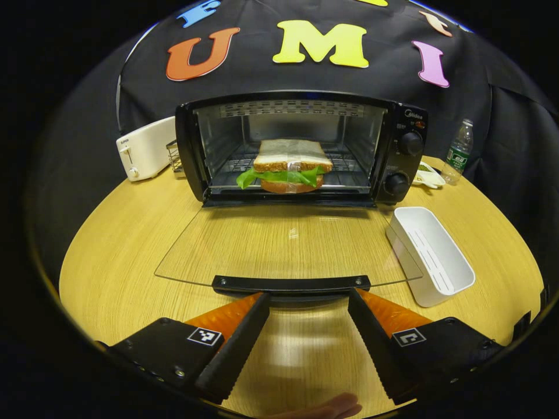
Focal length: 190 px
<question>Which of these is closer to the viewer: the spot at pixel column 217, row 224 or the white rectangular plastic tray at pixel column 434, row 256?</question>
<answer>The white rectangular plastic tray at pixel column 434, row 256.</answer>
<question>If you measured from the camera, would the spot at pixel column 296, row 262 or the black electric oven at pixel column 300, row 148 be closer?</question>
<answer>The spot at pixel column 296, row 262.</answer>
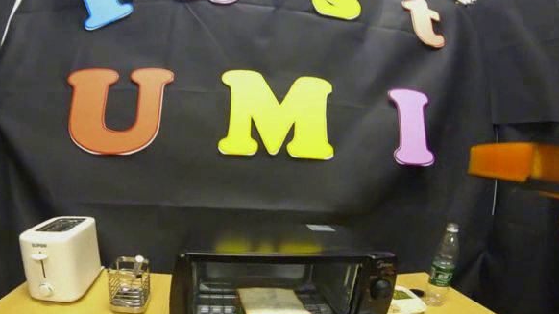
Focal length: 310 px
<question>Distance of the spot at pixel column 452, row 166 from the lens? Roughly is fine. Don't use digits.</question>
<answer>Ninety-six centimetres.</answer>
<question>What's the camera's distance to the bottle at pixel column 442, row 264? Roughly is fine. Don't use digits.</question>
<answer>Fifty-seven centimetres.</answer>
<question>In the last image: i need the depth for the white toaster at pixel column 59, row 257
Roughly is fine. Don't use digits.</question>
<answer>Forty-one centimetres.</answer>
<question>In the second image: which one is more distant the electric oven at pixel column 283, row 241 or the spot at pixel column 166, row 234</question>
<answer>The spot at pixel column 166, row 234.</answer>
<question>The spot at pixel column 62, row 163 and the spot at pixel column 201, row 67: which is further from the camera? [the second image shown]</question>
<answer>The spot at pixel column 201, row 67.</answer>
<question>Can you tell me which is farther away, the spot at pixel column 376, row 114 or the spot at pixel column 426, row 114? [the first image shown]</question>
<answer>The spot at pixel column 376, row 114.</answer>
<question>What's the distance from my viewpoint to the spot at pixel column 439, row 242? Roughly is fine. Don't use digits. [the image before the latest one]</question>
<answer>Seventeen centimetres.</answer>
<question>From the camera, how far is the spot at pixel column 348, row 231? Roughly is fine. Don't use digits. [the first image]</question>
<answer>Twenty-four centimetres.</answer>
